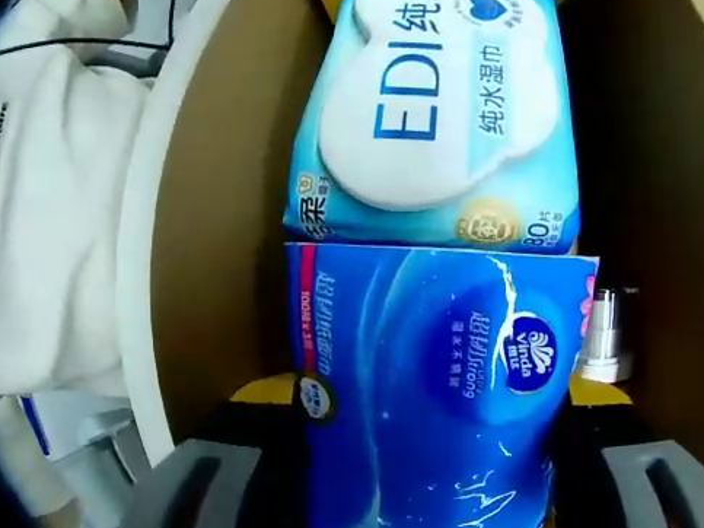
What distance is there between the spot at (413, 57) and the spot at (507, 16)?
A) 4.0 cm
B) 1.8 cm
A)
Straight-line distance, the spot at (662, 248) to the spot at (334, 382)?
A) 51.0 cm
B) 25.2 cm
C) 12.4 cm
D) 6.1 cm
C)
Range to the spot at (413, 57)?
A) 7.7 cm
B) 11.1 cm
C) 23.0 cm
D) 15.9 cm
A)
